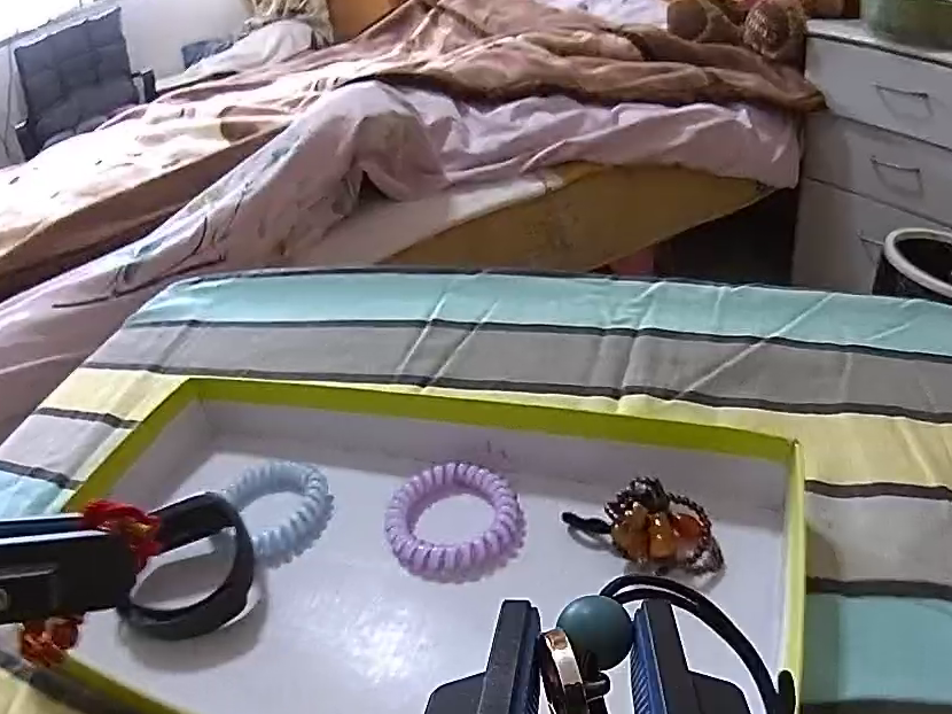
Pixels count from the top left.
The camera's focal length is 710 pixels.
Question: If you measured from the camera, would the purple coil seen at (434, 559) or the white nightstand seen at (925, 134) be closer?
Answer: Looks like the purple coil.

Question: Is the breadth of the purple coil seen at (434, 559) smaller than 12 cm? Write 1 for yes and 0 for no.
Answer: 1

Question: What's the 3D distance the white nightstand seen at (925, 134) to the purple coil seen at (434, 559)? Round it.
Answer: I'd say 113 cm.

